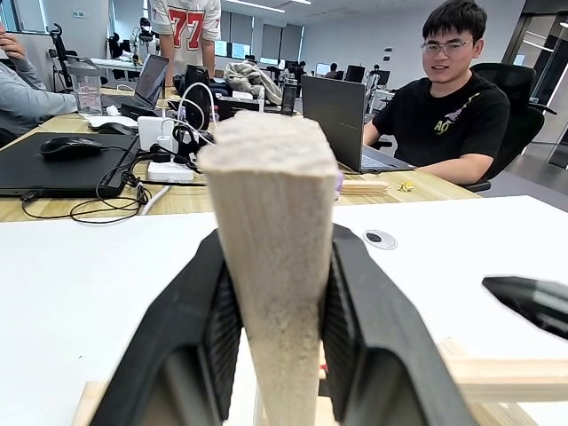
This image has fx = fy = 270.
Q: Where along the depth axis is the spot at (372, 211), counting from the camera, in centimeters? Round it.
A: Relative to the camera, the spot at (372, 211) sits at a depth of 52 cm.
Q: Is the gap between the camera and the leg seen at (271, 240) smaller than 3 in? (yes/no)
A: Yes.
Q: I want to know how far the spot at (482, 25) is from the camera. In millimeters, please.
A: The camera sees the spot at (482, 25) at a depth of 813 mm.
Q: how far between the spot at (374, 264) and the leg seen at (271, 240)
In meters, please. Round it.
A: Measured in 3D, the distance from the spot at (374, 264) to the leg seen at (271, 240) is 0.03 m.
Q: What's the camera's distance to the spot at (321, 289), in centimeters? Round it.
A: From the viewpoint of this photo, the spot at (321, 289) is 7 cm away.
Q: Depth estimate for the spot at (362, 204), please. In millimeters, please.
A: The camera is separated from the spot at (362, 204) by 562 mm.
